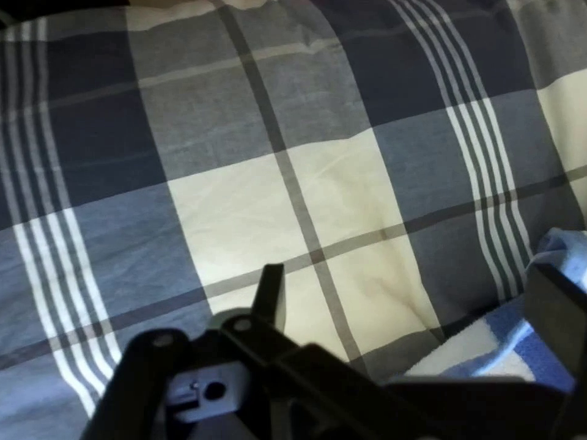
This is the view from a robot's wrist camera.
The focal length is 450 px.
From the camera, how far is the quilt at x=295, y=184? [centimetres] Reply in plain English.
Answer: The quilt at x=295, y=184 is at a depth of 32.1 centimetres.
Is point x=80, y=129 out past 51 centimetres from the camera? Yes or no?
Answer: No
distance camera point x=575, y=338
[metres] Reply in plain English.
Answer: Looking through the camera, point x=575, y=338 is about 0.124 metres away.
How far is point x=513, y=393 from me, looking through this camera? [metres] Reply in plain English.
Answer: Relative to the camera, point x=513, y=393 sits at a depth of 0.089 metres.
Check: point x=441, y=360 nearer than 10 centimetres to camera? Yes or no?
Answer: No
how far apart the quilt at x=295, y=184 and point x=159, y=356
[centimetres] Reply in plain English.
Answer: The direct distance between the quilt at x=295, y=184 and point x=159, y=356 works out to 22.8 centimetres.
